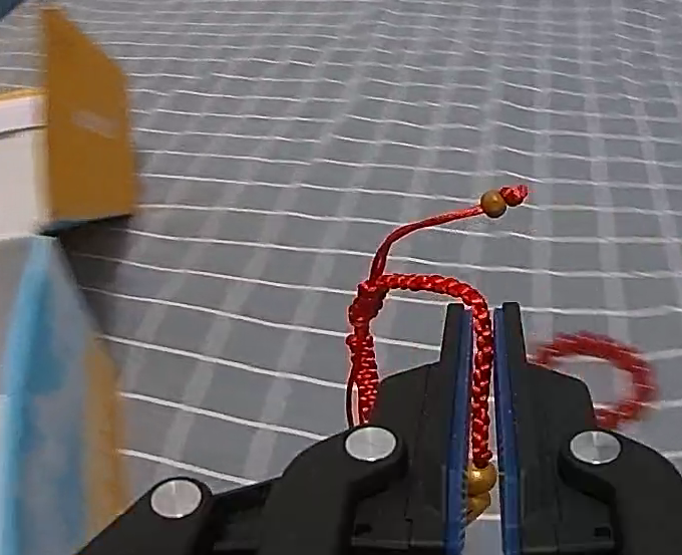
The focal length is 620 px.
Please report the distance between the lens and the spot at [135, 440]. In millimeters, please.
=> 338
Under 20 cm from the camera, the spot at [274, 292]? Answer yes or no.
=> no
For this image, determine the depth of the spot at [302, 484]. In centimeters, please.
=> 7.8
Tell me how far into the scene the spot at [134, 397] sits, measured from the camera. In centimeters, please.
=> 35.8
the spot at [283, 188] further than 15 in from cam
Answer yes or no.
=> yes
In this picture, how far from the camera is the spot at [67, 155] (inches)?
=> 12.9
